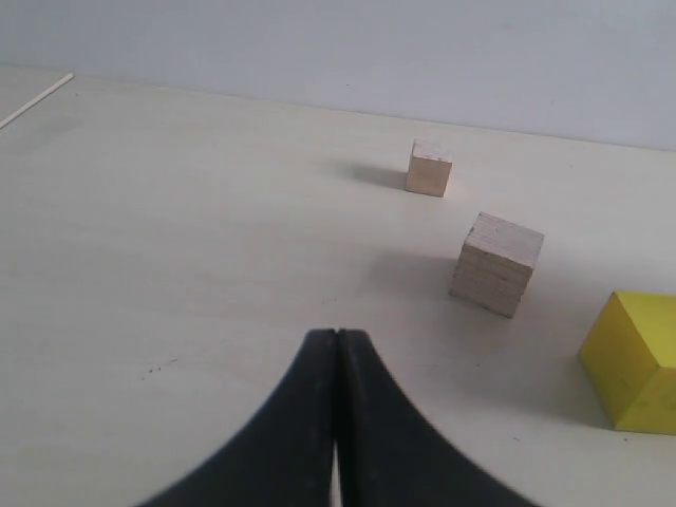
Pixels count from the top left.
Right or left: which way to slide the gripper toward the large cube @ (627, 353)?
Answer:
right
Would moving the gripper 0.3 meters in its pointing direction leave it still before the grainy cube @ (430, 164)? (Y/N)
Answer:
Y
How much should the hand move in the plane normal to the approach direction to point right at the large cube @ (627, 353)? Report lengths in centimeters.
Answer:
16.9 centimeters to the right / 10.4 centimeters down
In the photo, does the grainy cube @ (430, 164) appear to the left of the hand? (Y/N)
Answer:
N
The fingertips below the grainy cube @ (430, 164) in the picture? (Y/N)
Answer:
Y
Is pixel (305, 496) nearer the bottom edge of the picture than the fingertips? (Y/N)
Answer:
Y
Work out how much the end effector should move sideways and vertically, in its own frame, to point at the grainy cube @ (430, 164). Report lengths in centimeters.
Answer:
8.9 centimeters to the right / 4.4 centimeters down
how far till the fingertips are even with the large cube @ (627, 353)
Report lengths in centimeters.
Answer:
16.2 centimeters
